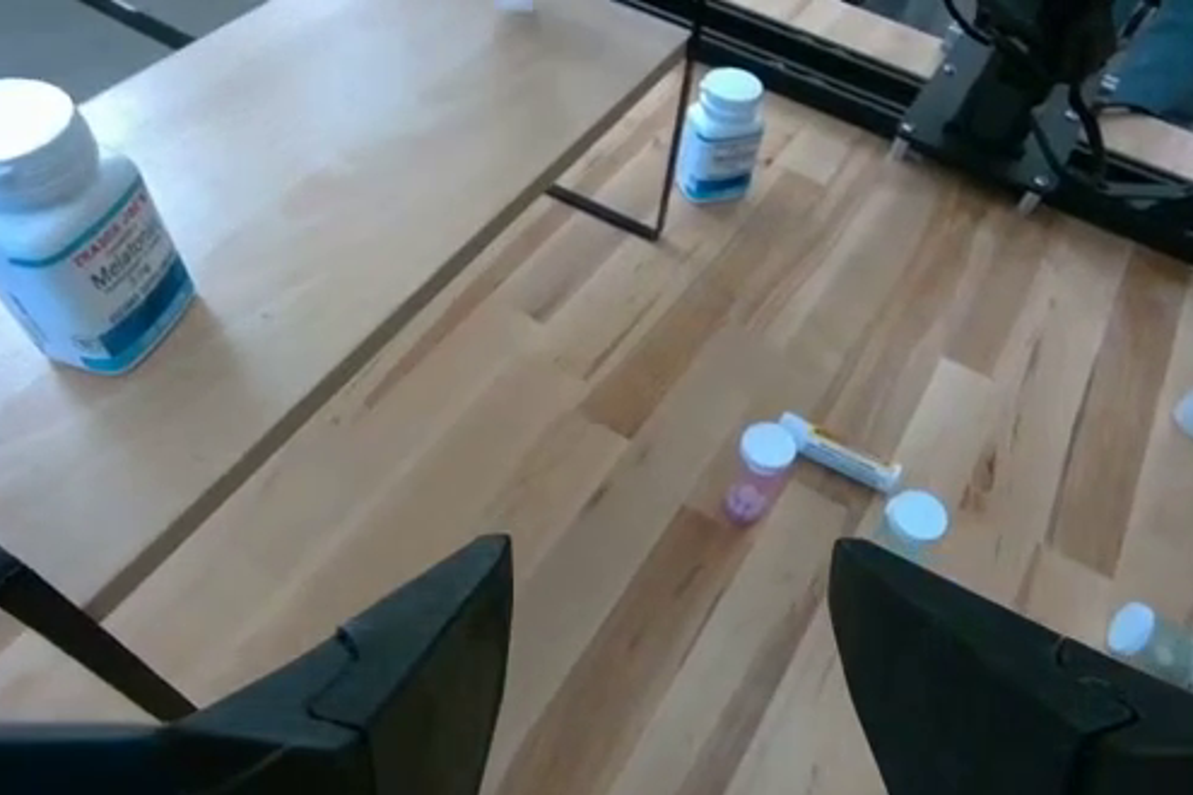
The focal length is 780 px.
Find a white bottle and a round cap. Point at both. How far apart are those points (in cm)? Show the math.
White bottle: pixel (56, 227), depth ≈ 22.3 cm
Round cap: pixel (917, 514), depth ≈ 36.4 cm
Offset across the image ≈ 31.7 cm
Depth offset = 36.4 - 22.3 = 14.1 cm
Total distance = √(offset across the image² + depth offset²) = √(31.7² + 14.1²) = 34.7 cm
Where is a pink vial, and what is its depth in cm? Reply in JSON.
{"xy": [767, 446], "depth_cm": 37.9}
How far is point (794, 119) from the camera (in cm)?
64.4
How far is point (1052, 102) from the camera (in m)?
0.60
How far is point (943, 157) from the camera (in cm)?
60.6
